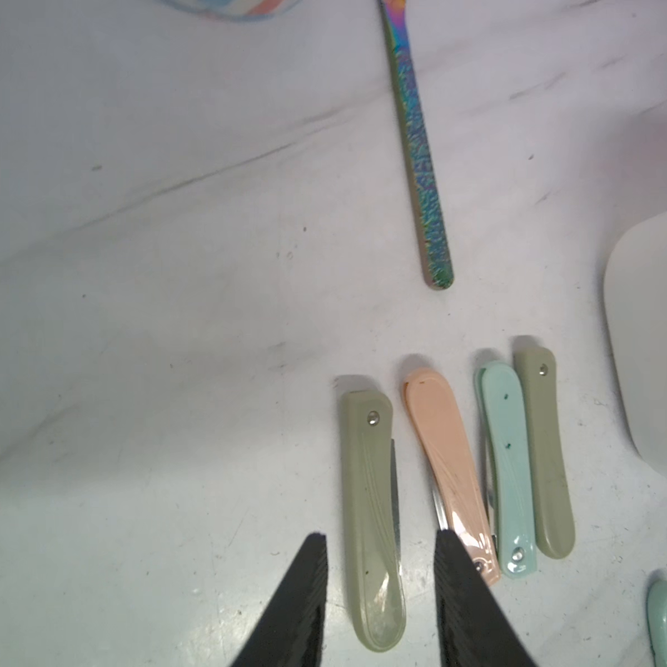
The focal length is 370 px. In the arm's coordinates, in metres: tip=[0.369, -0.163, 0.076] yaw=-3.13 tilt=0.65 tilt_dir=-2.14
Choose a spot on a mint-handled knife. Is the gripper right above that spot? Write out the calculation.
Mint-handled knife: pixel (409, 105)
Spot straight below the gripper: (308, 476)
Error right in the image: about 0.043 m
Error up in the image: about 0.153 m
Image right, in the arm's axes = (cos(yaw), sin(yaw)) = (cos(-3.13), sin(-3.13)) = (-1.000, -0.012)
Image up, in the arm's axes = (-sin(yaw), cos(yaw)) = (0.012, -1.000)
Move = error right * image right + error up * image up = 0.043 * (-1.000, -0.012) + 0.153 * (0.012, -1.000) = (-0.041, -0.154) m
Goal = tip + move = (0.369, -0.163) + (-0.041, -0.154) = (0.328, -0.317) m
Length of the move = sqrt((-0.041)^2 + (-0.154)^2) = 0.159 m
Lined up (within 0.02 m)? 0.159 >= 0.02, so no
